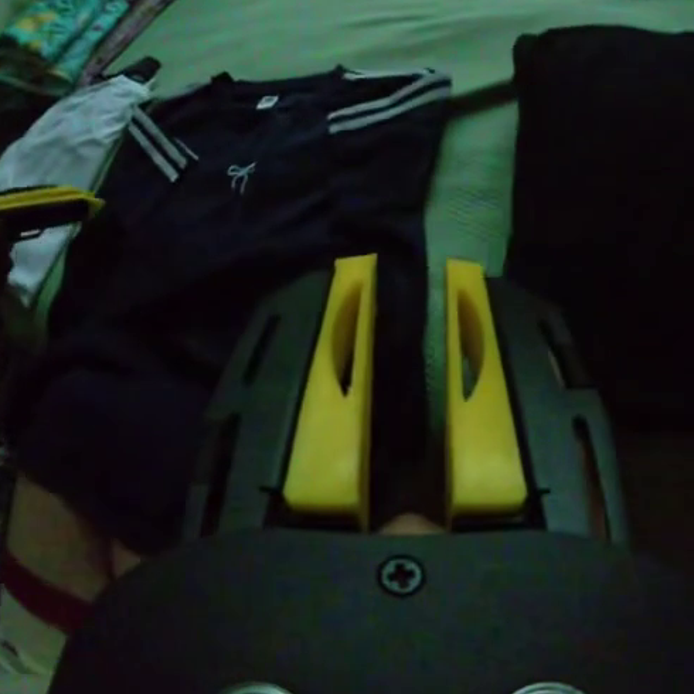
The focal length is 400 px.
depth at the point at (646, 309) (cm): 20
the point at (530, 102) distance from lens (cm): 27
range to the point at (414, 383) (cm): 30
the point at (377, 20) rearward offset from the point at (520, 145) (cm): 21
